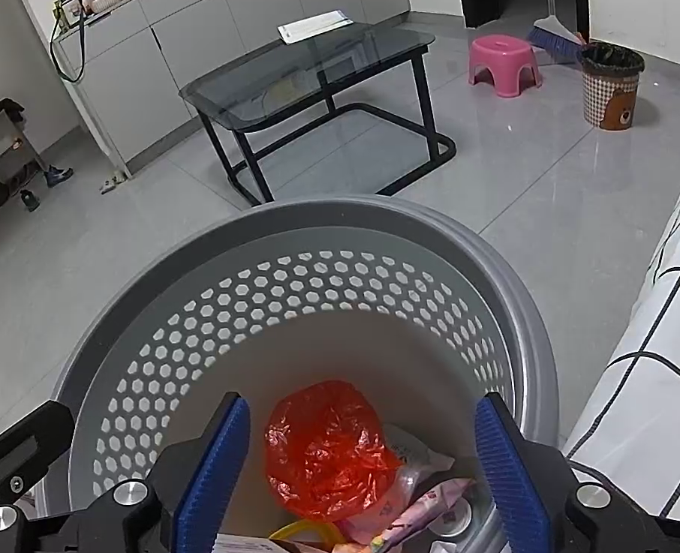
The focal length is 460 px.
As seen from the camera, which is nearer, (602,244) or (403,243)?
(403,243)

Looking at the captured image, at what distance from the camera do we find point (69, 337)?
1432 mm

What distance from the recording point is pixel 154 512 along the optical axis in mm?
72

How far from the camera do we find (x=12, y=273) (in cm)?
192.3

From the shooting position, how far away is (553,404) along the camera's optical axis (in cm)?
14.6

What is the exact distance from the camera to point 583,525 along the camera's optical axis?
2.54 inches

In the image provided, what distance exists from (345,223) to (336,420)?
0.502 feet

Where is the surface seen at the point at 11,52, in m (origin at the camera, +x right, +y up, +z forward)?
(-2.368, 1.624, 2.399)

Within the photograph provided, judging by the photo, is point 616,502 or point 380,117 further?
point 380,117

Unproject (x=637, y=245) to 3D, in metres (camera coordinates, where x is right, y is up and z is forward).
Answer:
(0.798, 0.092, 1.058)

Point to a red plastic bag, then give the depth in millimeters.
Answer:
(330, 450), 322 millimeters

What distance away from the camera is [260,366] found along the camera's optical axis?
34.2 centimetres

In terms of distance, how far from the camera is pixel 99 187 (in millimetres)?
2189

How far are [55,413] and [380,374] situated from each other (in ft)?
0.826

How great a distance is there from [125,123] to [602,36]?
240.2 centimetres

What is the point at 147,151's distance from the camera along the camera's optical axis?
2.136 metres

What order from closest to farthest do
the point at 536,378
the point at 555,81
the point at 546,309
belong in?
the point at 536,378
the point at 546,309
the point at 555,81

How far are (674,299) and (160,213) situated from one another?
6.151ft
